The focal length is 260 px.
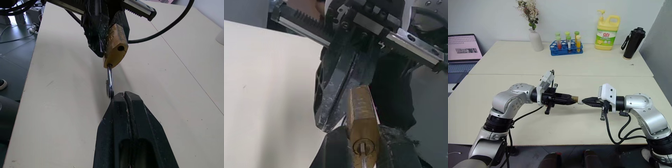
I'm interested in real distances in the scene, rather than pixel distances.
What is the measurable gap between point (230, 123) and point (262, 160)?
0.069 metres

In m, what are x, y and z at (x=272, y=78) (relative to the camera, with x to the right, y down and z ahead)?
(-0.101, -0.009, 0.409)

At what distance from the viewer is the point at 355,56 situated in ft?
0.492

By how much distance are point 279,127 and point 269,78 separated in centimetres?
11.7

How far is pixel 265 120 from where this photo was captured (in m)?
0.317

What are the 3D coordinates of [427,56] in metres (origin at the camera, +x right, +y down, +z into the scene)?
(0.056, -0.016, 0.157)

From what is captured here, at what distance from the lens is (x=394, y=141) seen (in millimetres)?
78

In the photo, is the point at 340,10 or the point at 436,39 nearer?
the point at 340,10

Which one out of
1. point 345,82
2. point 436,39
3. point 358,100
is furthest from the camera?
point 436,39

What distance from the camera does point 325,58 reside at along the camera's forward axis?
149 millimetres

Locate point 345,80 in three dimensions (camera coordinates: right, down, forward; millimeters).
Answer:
(5, -2, 141)

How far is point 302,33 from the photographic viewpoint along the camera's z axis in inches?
6.51

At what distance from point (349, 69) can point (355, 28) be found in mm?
28

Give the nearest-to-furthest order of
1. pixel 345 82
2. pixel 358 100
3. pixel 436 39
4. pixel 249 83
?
pixel 358 100
pixel 345 82
pixel 436 39
pixel 249 83

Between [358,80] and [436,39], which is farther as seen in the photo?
[436,39]

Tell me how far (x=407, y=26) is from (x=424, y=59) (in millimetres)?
28

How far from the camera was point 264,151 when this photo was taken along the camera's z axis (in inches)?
10.74

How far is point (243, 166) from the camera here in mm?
250

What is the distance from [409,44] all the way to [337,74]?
0.049 meters

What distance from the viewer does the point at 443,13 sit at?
260 mm

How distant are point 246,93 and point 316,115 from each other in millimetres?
252

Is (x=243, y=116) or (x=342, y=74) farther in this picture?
(x=243, y=116)

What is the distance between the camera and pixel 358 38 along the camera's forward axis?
156 millimetres
